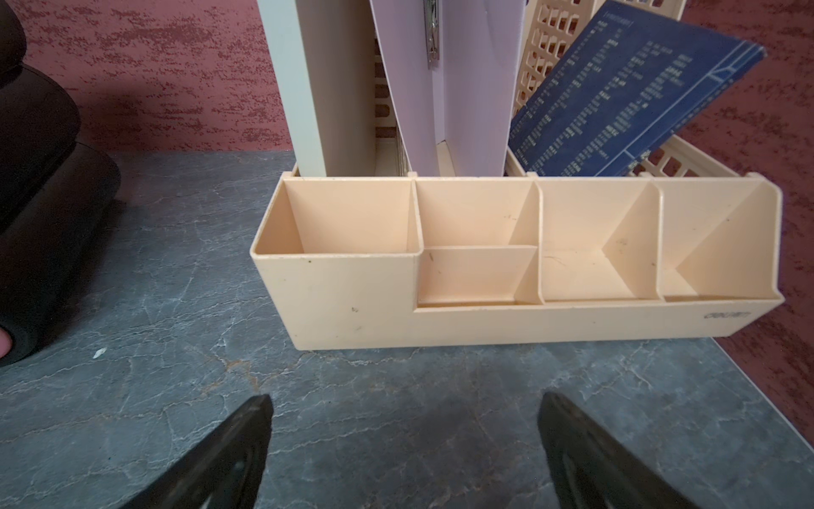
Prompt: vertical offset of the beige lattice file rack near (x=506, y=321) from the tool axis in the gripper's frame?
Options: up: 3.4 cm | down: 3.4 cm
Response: down: 3.4 cm

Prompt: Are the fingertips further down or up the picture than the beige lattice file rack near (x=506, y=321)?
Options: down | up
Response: down

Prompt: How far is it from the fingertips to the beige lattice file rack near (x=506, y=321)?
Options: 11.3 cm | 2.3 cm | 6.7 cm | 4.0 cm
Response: 11.3 cm

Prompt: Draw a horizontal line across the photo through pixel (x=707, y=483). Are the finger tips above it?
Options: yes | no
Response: yes

